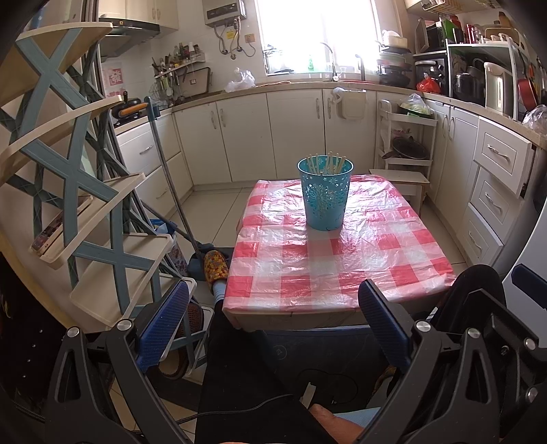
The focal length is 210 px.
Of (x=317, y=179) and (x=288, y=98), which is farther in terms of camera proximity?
(x=288, y=98)

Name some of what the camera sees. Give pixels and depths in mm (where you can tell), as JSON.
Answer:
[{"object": "red-and-white checked cover", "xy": [335, 260], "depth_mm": 435}, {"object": "teal perforated bucket", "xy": [325, 195], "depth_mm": 453}, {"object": "mop handle", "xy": [171, 178]}]

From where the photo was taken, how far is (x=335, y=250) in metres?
0.458

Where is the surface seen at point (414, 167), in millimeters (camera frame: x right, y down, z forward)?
(959, -363, 1145)

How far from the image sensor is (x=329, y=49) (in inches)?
52.63

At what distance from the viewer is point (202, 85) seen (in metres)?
1.563

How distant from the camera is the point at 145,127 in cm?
108.9

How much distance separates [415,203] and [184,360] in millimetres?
1467

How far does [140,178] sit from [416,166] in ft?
4.886

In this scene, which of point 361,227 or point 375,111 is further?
point 375,111

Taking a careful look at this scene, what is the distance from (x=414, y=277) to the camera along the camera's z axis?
347 mm

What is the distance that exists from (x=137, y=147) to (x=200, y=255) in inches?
32.60

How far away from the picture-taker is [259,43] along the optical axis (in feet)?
4.492

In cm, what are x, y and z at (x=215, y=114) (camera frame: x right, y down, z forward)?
(-41.3, -77.6, 134.8)

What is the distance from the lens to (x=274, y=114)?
1.304 m

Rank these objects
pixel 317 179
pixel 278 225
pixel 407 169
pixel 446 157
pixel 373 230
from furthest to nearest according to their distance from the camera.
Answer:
pixel 407 169
pixel 446 157
pixel 278 225
pixel 373 230
pixel 317 179

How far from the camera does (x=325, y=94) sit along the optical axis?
1159 millimetres

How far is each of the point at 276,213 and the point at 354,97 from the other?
3.145 ft
